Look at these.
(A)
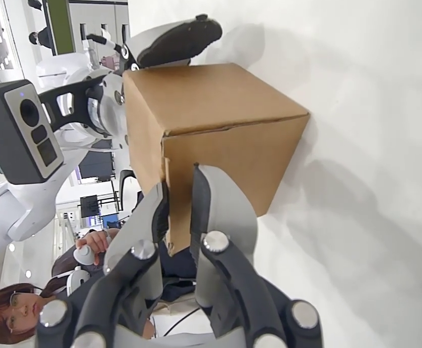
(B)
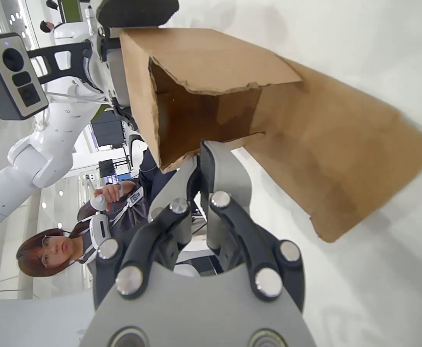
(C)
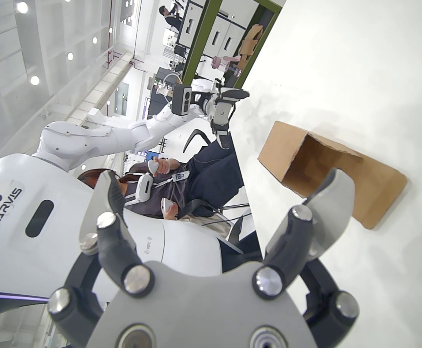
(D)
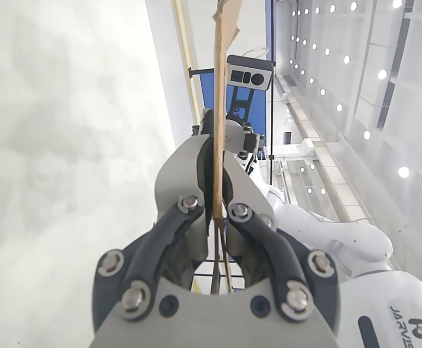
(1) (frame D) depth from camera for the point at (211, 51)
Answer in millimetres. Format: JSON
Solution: {"result_mm": 2777}
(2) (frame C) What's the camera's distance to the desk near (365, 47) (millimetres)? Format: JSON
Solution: {"result_mm": 233}
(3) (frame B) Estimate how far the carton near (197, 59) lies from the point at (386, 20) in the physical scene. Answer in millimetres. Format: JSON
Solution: {"result_mm": 81}
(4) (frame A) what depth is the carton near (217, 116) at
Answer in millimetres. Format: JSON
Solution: {"result_mm": 108}
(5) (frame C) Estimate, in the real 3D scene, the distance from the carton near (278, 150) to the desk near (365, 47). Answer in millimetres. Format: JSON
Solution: {"result_mm": 209}
